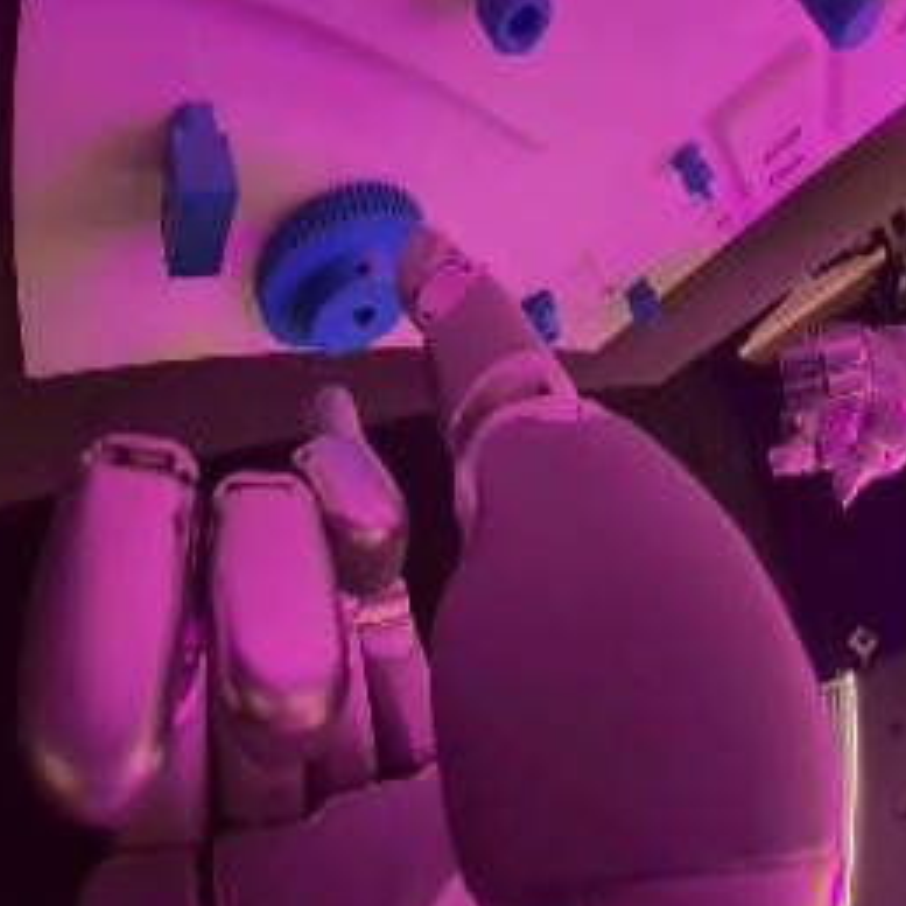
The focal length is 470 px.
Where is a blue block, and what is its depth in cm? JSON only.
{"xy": [201, 187], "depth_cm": 7.3}
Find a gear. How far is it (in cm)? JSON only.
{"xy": [341, 267], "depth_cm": 12.9}
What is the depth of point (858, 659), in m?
2.02
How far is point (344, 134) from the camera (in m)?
0.11
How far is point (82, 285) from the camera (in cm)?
9.9
